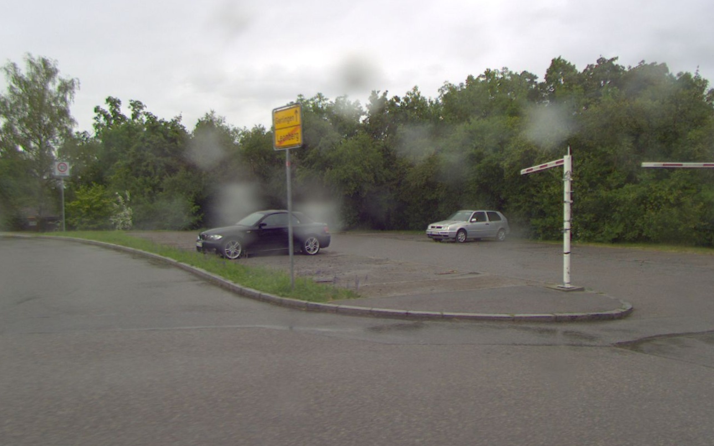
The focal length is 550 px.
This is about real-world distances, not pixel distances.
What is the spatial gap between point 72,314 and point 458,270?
833 centimetres

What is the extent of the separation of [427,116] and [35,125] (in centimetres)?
3044

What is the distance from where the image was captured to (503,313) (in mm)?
7875

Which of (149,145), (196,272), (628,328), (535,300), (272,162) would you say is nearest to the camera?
(628,328)

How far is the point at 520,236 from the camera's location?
25.7m

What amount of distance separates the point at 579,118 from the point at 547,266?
1463 centimetres

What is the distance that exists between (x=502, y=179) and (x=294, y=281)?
67.4ft

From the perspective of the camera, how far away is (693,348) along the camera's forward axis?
261 inches

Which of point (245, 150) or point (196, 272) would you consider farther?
point (245, 150)

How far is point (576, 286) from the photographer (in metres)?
10.1

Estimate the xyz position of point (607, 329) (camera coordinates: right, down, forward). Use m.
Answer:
(3.31, 1.36, 7.50)

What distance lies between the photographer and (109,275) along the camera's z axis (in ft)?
32.8

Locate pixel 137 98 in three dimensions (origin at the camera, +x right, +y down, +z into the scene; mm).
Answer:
(-26034, -14138, 62823)

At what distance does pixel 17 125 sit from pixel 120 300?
4090 centimetres

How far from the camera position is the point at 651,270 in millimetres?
13206

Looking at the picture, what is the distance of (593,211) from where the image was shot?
81.4ft

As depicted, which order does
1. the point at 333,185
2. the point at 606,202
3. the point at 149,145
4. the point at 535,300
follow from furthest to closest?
the point at 149,145
the point at 333,185
the point at 606,202
the point at 535,300

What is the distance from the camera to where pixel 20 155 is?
37.6 meters

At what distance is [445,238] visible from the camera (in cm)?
2354

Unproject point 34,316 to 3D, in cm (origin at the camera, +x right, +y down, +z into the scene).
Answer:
(-403, 112, 655)

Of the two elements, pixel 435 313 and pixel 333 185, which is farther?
pixel 333 185

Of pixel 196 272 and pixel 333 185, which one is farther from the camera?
pixel 333 185

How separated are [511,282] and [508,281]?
91cm
